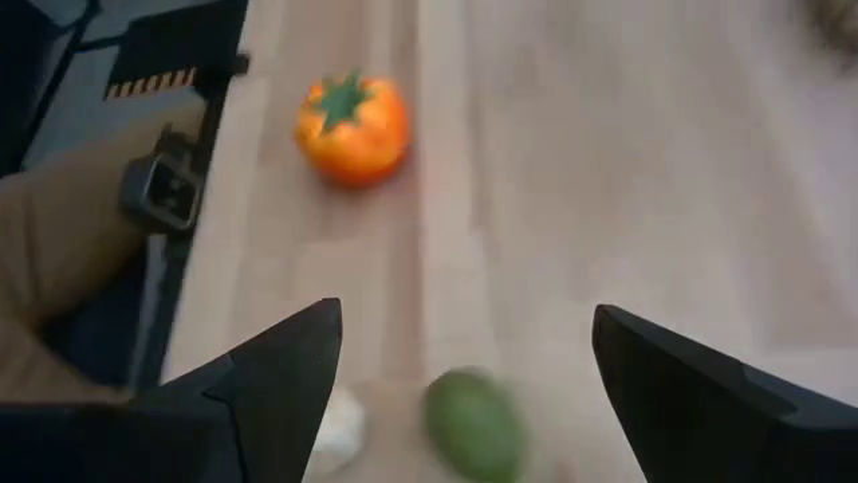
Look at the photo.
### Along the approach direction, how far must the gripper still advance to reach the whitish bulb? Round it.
about 8 cm

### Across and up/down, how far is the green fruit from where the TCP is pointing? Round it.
right 1 cm, down 10 cm

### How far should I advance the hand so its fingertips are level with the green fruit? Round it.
about 7 cm

